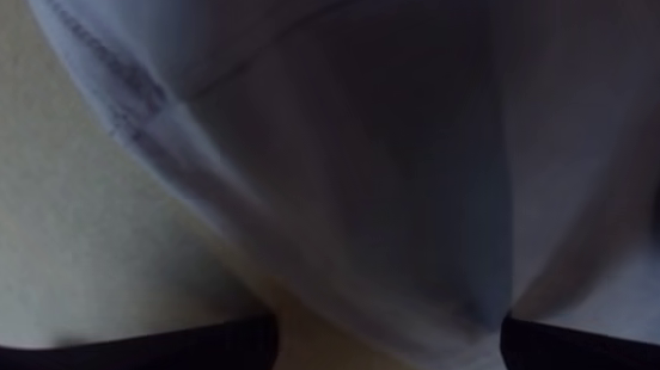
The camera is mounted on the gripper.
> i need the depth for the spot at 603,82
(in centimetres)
~7.0 centimetres
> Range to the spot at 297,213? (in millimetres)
~90 millimetres
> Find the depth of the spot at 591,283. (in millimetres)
~93 millimetres
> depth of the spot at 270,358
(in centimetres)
~10.9 centimetres
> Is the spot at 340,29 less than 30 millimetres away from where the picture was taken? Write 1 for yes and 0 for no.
0
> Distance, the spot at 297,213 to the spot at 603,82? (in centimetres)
~7.1 centimetres
